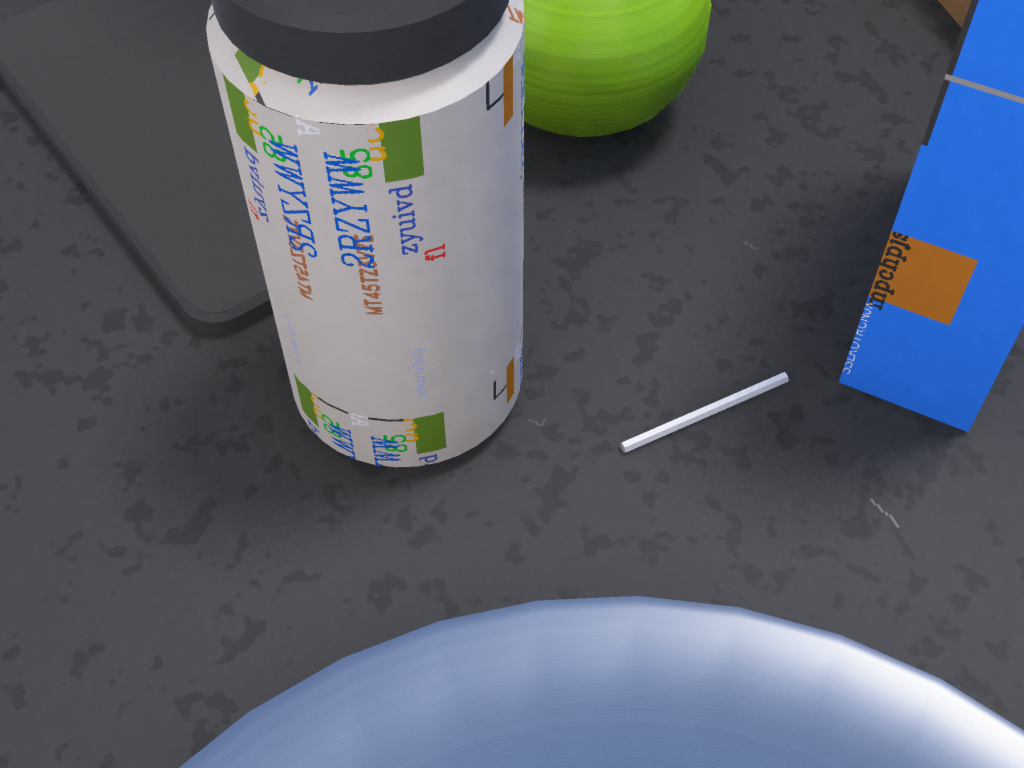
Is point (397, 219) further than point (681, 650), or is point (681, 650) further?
point (681, 650)

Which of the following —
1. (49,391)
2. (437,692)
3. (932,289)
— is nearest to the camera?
(437,692)

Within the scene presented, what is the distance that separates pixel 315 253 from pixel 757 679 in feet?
0.42

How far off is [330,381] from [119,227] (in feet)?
0.36

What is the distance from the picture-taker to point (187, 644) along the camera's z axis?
0.972 ft

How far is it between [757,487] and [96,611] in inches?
6.40

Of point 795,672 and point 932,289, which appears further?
point 932,289

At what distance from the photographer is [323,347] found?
0.28 meters

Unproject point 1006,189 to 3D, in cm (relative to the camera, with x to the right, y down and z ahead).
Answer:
(10.3, -4.1, 26.8)

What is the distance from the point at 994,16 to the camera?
24.0cm

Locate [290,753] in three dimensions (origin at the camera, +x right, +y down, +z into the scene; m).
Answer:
(-0.046, 0.076, 0.264)

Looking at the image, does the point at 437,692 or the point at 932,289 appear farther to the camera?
the point at 932,289

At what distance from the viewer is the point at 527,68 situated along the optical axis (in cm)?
35.4

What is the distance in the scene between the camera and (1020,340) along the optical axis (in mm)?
348

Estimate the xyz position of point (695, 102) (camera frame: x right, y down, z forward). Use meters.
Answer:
(0.058, -0.089, 0.403)

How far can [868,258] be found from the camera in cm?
36.5

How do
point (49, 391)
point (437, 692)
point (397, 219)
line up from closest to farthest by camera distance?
point (397, 219) → point (437, 692) → point (49, 391)

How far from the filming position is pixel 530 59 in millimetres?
352

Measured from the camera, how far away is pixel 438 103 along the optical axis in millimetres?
228

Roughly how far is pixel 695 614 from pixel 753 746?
30 millimetres

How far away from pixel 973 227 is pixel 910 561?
8.2cm

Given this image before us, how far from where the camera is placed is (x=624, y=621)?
27.9 centimetres

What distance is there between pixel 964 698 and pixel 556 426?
118mm
